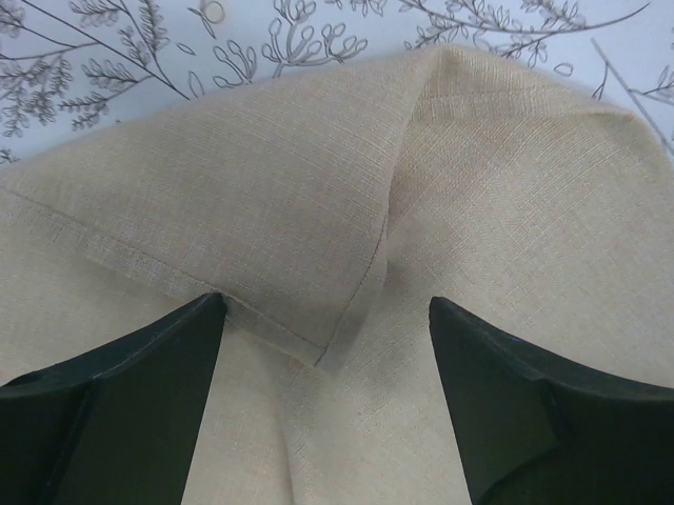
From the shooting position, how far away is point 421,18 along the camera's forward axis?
0.14m

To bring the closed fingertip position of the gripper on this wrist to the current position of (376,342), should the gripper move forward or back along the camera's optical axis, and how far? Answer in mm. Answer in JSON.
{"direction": "forward", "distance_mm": 27}

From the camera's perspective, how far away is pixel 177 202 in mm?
148

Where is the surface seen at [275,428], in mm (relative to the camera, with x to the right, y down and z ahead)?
(-24, 78, 187)

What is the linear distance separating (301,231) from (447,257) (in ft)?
0.20

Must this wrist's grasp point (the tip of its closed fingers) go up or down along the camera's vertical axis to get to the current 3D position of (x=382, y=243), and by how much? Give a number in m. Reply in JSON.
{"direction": "up", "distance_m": 0.023}

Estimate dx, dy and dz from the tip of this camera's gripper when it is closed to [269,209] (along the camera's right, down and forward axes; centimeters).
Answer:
(-2.0, -3.5, 0.0)

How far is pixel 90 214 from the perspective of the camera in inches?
5.80

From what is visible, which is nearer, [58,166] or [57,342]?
[58,166]

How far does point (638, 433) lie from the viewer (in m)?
0.05

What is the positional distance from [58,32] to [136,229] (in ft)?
0.24

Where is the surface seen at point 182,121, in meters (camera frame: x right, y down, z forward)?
(-0.051, -0.047, 0.144)

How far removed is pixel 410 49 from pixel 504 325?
117 millimetres

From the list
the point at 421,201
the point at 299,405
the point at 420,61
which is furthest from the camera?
the point at 299,405

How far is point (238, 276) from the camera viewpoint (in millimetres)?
154

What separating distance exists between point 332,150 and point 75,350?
0.442 ft

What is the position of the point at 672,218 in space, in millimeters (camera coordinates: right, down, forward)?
(140, -16, 167)

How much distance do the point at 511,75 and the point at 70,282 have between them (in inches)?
7.30

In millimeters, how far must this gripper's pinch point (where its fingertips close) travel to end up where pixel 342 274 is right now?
15

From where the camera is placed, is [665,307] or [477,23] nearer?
[477,23]

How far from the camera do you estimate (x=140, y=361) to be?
0.09 metres

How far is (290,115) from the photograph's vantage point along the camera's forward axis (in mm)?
143

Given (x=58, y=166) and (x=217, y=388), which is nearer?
(x=58, y=166)

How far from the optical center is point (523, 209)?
16.3cm

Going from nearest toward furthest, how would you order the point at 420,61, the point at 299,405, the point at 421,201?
the point at 420,61
the point at 421,201
the point at 299,405

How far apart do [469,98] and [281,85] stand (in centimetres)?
6.8

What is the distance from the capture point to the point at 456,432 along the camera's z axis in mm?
118
